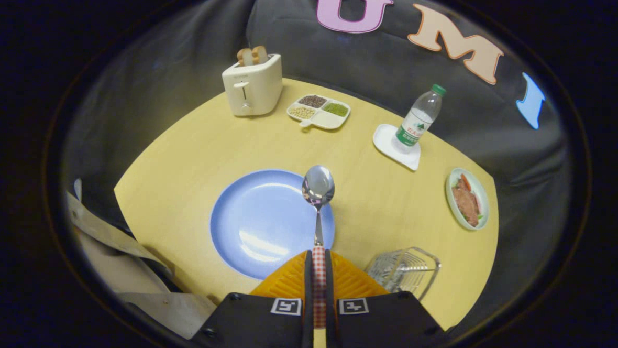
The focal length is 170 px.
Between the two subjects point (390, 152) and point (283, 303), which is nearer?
point (283, 303)

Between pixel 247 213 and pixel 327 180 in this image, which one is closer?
pixel 327 180

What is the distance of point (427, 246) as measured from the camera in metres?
0.26

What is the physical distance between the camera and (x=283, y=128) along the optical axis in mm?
432

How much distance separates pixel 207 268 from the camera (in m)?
0.23

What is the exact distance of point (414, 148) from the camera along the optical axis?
1.355ft

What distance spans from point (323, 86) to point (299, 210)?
59.8 centimetres

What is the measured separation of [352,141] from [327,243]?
292 millimetres

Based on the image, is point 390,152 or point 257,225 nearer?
point 257,225

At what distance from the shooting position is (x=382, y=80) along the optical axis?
1.605 feet

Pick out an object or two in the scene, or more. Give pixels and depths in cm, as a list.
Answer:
- blue plate (260, 220): 27.9 cm
- spoon (318, 187): 19.6 cm

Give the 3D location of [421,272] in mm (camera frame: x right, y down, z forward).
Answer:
(216, 217, 225)

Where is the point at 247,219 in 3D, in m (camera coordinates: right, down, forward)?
(-0.108, 0.090, 0.278)

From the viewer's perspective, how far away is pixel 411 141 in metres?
0.36

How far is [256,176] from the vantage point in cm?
31.0

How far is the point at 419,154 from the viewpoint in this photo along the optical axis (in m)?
0.40

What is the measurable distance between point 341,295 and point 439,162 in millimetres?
509

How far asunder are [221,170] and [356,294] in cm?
36.5
